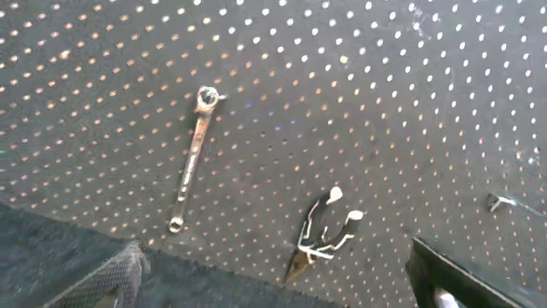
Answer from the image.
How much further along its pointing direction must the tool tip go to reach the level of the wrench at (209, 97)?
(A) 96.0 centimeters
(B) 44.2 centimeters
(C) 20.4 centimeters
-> (C) 20.4 centimeters
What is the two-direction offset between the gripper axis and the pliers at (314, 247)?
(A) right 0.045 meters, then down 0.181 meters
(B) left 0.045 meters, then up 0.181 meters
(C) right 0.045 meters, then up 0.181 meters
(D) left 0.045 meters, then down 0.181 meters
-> (A) right 0.045 meters, then down 0.181 meters
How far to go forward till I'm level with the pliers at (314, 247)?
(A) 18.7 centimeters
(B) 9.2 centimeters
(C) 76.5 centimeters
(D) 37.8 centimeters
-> (A) 18.7 centimeters
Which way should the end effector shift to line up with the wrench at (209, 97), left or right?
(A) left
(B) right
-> (A) left
